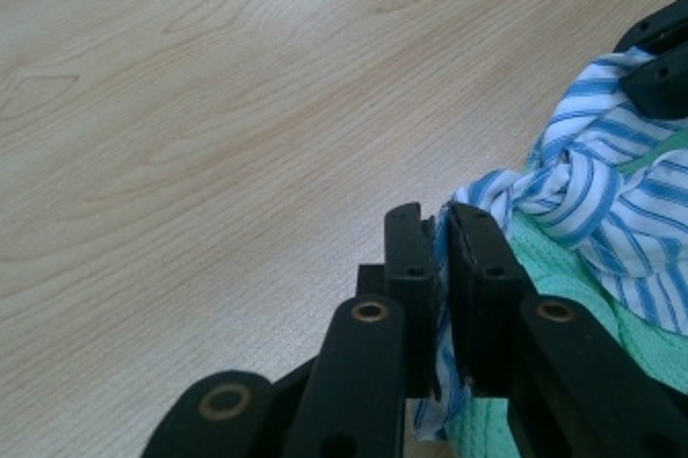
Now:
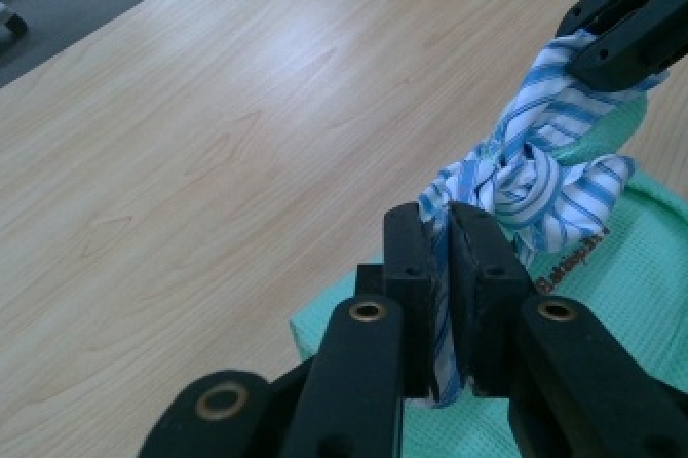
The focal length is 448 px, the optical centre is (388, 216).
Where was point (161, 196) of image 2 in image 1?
[126, 55]
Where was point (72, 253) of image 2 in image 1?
out of view
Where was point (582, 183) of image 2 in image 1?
moved
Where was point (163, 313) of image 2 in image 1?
[119, 224]
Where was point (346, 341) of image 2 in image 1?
on the gripper
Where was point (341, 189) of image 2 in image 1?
[384, 99]
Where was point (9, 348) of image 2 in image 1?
out of view
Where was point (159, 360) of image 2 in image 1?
[109, 290]
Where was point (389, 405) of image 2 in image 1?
on the gripper
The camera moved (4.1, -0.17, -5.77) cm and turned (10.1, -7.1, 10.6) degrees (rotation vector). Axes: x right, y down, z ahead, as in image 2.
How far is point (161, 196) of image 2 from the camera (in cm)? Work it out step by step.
Match in image 1: (126, 55)
Lens distortion: small
With the camera's turn undone = (126, 55) rotated by (-10.1, 7.1, -10.6) degrees = (188, 187)
Shift in x = 188 - 161 = 27 px
Pixels from centre = 188 - 388 = -200 px
Depth = (focal length × move right - pixels from centre × move ahead) / shift = (448 × 4.1 - (-200) × (-5.77)) / 27 = (1836.8 - 1154) / 27 = 682.8 / 27 = 25.3 cm
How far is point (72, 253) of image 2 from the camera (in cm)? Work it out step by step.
Match in image 1: out of view, so can't triangulate
Estimated depth ≈ 24.1 cm
